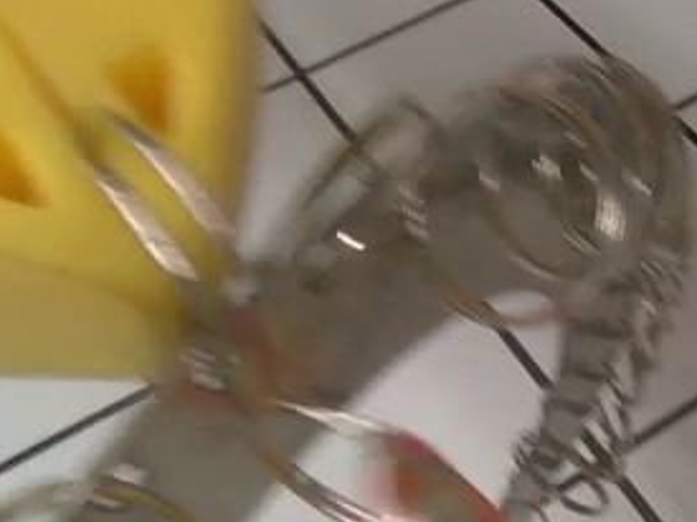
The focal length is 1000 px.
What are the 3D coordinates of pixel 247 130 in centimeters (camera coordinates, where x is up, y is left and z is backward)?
(1.0, 0.8, -8.1)

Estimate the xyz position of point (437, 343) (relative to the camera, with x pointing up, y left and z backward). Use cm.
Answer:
(-2.6, -2.8, -31.2)

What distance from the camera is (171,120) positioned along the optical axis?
7.7 cm

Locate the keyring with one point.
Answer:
[563,198]

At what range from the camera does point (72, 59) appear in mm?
74

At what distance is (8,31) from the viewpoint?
0.07 m

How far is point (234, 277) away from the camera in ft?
0.25

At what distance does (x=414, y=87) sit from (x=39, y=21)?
317mm

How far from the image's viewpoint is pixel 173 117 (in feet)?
0.25

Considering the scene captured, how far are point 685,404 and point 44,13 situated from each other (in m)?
0.25

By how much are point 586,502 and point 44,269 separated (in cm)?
22.6

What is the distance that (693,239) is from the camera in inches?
12.51

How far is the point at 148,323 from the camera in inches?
2.93

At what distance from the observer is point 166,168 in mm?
73
